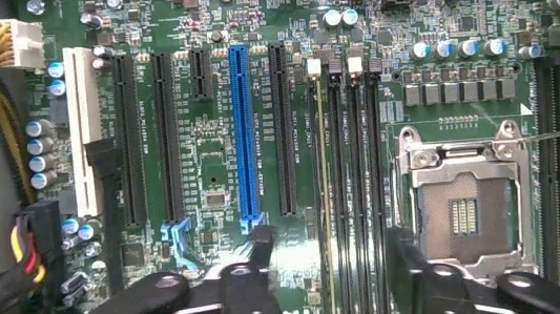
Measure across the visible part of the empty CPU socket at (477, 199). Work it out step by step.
Physical span: about 6.4 cm
Endpoints: (415, 203), (529, 197)
Apparent span = sqrt((529 - 415)^2 + (203 - 197)^2) = 114 px
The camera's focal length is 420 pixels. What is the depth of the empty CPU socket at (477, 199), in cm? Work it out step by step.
Distance from the camera = focal length * physical span / apparent span = 420 * 6.4 / 114 = 23.6 cm
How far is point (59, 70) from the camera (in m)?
0.211
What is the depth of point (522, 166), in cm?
22.6
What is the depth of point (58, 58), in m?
0.218
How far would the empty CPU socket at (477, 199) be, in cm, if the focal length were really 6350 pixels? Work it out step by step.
Distance from the camera = focal length * physical span / apparent span = 6350 * 6.4 / 114 = 356.5 cm
